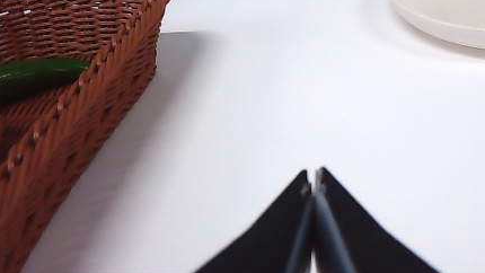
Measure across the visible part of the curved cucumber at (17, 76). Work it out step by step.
Real size: about 2.6 cm
Edges: (14, 62), (23, 99)
Apparent size = sqrt((23 - 14)^2 + (99 - 62)^2) = 38 px
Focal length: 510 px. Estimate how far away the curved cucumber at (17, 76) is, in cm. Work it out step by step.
Depth = focal length * real size / apparent size = 510 * 2.6 / 38 = 34.9 cm
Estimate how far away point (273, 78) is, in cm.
38.5
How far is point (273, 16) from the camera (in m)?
0.479
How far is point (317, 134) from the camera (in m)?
0.321
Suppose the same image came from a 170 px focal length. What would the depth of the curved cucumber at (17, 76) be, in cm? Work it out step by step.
Depth = focal length * real size / apparent size = 170 * 2.6 / 38 = 11.6 cm
